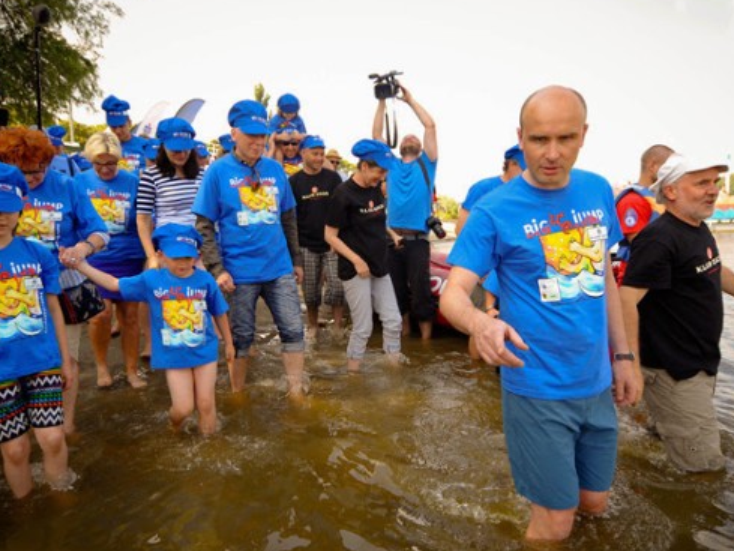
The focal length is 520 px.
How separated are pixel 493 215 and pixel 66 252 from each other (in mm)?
2725

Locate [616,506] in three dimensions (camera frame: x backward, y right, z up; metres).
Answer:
(-2.98, 1.39, -1.29)

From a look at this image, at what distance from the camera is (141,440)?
12.5ft

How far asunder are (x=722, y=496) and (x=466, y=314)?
2364mm

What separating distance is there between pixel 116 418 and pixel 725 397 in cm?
549

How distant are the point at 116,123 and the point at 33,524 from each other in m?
4.76

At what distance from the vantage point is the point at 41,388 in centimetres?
293

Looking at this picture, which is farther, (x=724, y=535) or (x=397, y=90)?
(x=397, y=90)

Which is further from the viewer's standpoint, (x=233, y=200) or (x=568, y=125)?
(x=233, y=200)

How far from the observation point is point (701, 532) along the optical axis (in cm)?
280

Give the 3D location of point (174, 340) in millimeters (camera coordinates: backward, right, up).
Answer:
(-3656, -1370, -459)

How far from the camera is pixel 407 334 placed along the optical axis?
277 inches

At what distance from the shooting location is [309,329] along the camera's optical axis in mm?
6998

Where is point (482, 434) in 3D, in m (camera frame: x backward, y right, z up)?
(-3.97, 0.87, -1.20)

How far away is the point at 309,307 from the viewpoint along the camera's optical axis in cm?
704

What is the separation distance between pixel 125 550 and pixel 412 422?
88.9 inches

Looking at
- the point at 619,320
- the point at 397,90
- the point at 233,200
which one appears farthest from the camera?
the point at 397,90

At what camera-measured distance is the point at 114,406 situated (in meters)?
4.49

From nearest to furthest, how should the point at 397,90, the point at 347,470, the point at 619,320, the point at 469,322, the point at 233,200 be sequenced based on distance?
the point at 469,322 < the point at 619,320 < the point at 347,470 < the point at 233,200 < the point at 397,90

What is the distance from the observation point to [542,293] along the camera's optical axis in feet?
7.50

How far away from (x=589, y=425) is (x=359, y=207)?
3.27 m

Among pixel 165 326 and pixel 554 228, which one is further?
pixel 165 326

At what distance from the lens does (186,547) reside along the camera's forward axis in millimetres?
2576
